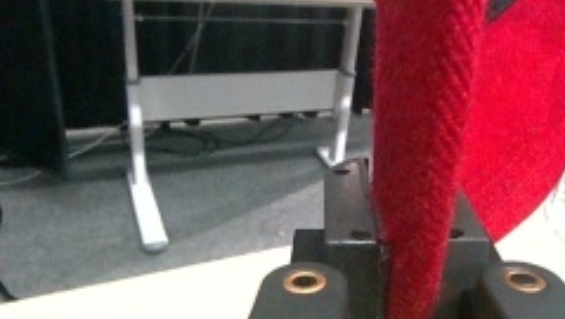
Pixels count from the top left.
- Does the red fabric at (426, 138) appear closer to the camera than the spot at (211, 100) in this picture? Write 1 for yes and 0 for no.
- 1
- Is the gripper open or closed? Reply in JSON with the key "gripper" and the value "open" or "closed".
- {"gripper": "closed"}
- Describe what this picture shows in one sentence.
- A black gripper holds a fold of textured red cloth over a pale tabletop, with a light-coloured desk frame standing on a grey floor in front of dark curtains behind it.
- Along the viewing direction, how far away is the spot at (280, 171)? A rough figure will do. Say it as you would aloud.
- one hundred ninety-eight centimetres
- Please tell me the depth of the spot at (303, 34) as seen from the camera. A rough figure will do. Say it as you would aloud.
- two hundred two centimetres
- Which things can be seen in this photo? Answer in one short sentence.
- A black gripper, red fabric, a pale tabletop, a desk with metal legs, dark curtains, cables and a grey floor.
